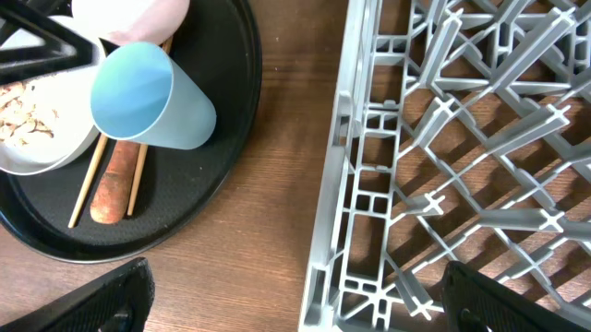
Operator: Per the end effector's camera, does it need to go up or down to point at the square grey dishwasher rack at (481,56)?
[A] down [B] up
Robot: B
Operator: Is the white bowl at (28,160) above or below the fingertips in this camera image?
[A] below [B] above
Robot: B
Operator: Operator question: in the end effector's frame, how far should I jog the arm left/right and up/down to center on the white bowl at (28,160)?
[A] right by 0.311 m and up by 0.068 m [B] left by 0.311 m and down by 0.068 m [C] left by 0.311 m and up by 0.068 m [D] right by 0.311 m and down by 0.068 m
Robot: B
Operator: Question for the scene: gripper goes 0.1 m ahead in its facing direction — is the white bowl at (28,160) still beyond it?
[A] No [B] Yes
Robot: B
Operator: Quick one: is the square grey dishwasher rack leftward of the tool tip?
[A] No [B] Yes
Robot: A
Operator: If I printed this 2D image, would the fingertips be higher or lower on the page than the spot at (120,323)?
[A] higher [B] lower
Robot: A
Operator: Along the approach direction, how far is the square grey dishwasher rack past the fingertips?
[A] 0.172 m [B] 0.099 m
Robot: A
